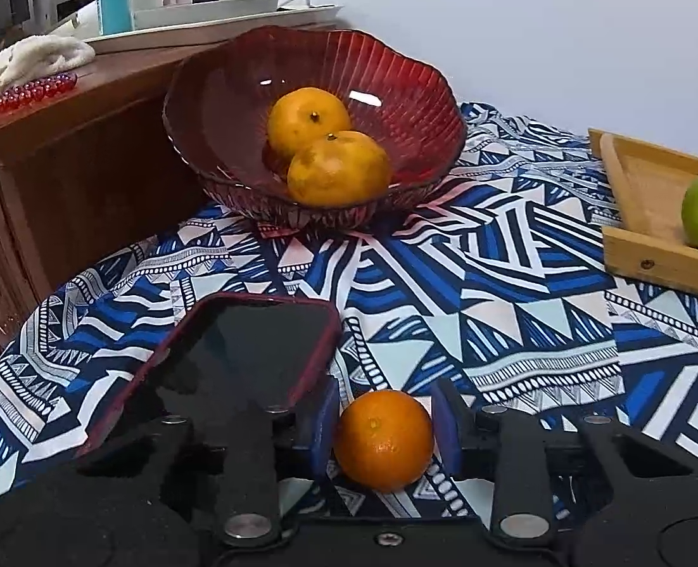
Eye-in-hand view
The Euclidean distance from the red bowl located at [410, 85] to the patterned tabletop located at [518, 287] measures 21.1 centimetres.
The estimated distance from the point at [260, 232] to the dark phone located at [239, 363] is 14.2 centimetres.
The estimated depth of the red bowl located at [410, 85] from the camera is 36.4 centimetres.
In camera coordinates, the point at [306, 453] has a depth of 9.7 centimetres.
